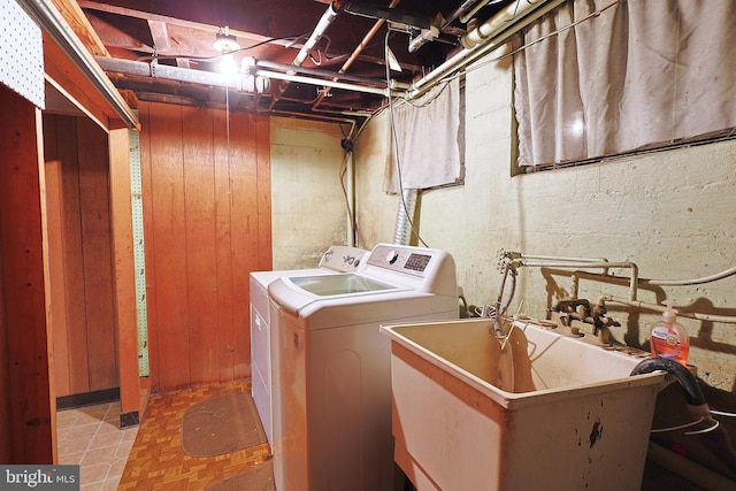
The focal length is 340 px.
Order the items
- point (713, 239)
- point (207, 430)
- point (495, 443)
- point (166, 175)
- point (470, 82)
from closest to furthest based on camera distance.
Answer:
1. point (495, 443)
2. point (713, 239)
3. point (470, 82)
4. point (207, 430)
5. point (166, 175)

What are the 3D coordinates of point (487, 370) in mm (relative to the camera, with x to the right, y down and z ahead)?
(458, 482, 1297)

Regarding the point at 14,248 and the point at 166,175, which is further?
the point at 166,175

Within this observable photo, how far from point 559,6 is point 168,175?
8.85 ft

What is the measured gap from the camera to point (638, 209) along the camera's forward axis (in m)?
1.09

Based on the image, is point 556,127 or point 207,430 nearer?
point 556,127

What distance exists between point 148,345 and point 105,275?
638 mm

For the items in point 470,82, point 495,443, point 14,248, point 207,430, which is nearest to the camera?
point 495,443

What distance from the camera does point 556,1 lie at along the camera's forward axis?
127 cm

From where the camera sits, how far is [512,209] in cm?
155

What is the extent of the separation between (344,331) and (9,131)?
1297 mm

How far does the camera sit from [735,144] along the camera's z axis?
890mm

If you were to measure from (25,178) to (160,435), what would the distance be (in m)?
1.82

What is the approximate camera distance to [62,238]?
2.47m

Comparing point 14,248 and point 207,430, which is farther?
point 207,430

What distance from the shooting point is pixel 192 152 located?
8.88 ft

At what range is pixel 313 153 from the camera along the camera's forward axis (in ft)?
10.2

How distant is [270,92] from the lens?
2.50m

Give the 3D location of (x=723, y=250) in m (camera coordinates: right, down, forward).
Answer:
(0.97, 0.01, 0.92)

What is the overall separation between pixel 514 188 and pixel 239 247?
223 centimetres

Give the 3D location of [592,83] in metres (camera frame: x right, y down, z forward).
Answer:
(0.79, -0.57, 1.18)

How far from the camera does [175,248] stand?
2701mm

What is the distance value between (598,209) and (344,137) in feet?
7.92
